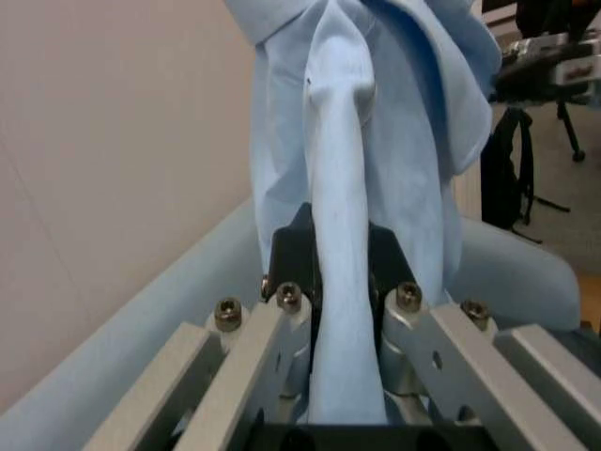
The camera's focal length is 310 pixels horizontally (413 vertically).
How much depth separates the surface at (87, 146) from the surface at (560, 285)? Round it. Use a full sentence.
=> The range offset of the surface at (560, 285) beyond the surface at (87, 146) is 4 inches.
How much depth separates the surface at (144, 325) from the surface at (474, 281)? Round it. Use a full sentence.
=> The range offset of the surface at (474, 281) beyond the surface at (144, 325) is 7 inches.
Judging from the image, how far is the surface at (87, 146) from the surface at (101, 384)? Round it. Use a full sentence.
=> Measured point to point, the surface at (87, 146) and the surface at (101, 384) are 12 inches apart.
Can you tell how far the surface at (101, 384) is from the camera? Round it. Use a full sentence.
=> The range from the camera to the surface at (101, 384) is 19 inches.
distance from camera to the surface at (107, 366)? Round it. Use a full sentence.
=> The surface at (107, 366) appears at a camera distance of 20 inches.
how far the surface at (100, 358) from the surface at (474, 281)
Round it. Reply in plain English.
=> Straight-line distance, the surface at (100, 358) to the surface at (474, 281): 31 inches.
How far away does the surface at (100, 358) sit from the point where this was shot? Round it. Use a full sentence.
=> The camera depth at the surface at (100, 358) is 20 inches.
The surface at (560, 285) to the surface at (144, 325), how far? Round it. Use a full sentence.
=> The Euclidean distance from the surface at (560, 285) to the surface at (144, 325) measures 33 inches.
